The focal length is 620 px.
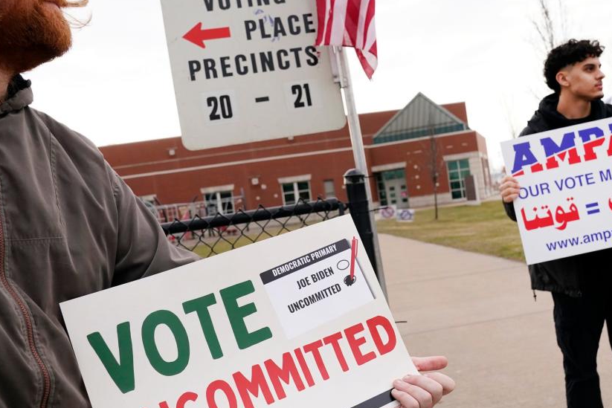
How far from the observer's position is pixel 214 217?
9.42ft

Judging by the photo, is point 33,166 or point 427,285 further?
point 427,285

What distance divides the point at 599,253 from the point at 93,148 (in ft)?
8.94

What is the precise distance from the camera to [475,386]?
480 centimetres

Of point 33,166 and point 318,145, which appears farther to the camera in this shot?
point 318,145

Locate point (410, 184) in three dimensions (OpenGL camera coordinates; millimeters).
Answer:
(8338, 1543, -49032)

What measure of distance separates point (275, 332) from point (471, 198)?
46358mm

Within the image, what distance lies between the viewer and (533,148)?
345 cm

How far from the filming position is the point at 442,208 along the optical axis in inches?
1647

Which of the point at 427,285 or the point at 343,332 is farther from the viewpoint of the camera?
the point at 427,285

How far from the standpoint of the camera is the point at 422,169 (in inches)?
1906

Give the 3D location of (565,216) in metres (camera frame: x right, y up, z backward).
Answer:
(1.43, -0.07, -3.33)

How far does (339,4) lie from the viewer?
3.31 metres

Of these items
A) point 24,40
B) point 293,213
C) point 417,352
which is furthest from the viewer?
point 417,352

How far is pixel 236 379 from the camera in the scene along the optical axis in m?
1.58

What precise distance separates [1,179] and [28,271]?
0.67ft

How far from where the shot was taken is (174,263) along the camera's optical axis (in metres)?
1.71

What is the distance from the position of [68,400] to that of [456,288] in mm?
8305

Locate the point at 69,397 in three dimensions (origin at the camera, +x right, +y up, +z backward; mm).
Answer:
(-493, -406, -1338)

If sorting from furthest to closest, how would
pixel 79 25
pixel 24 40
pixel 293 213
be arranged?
1. pixel 293 213
2. pixel 79 25
3. pixel 24 40

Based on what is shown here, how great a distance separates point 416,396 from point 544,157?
2318mm

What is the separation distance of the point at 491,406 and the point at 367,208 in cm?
219

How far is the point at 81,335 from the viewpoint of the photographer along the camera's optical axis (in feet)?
4.71
